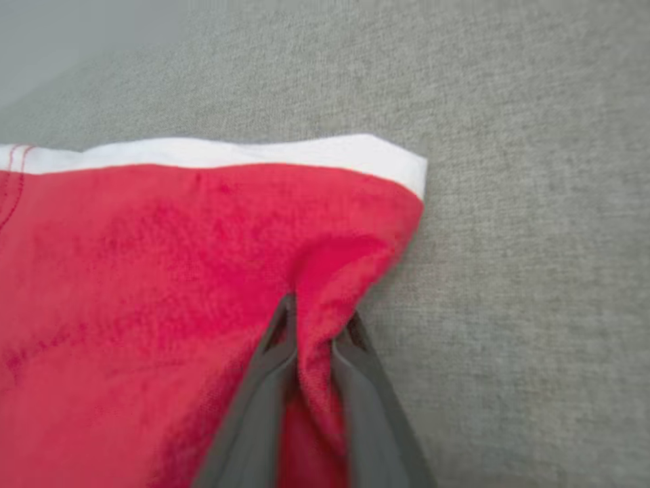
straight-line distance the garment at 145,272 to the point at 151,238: 0.6 inches
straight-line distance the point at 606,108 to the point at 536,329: 2.7 inches
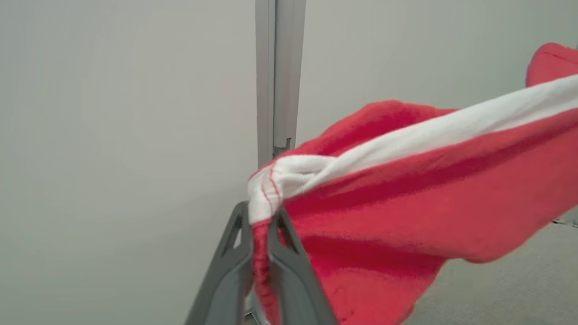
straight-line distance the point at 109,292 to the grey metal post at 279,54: 19.2 inches
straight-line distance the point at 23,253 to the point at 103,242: 3.9 inches
